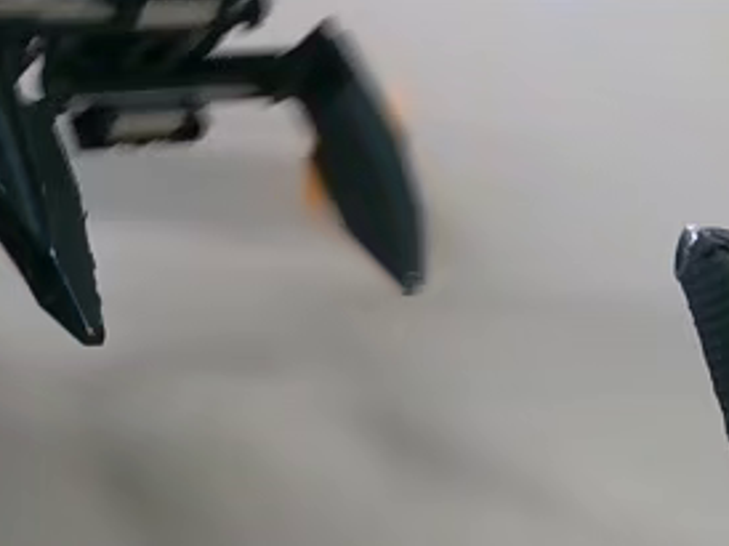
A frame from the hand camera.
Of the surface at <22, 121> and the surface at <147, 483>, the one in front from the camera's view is the surface at <22, 121>.
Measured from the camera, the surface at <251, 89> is 30.4 cm away.
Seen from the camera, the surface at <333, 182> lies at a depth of 30.1 cm.
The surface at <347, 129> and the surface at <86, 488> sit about 12.3 cm from each other.
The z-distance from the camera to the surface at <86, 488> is 29.1 cm.
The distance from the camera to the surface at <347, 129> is 29.6 cm.
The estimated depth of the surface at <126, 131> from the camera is 30.0 cm.
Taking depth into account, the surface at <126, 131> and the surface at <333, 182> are 6.2 cm apart.
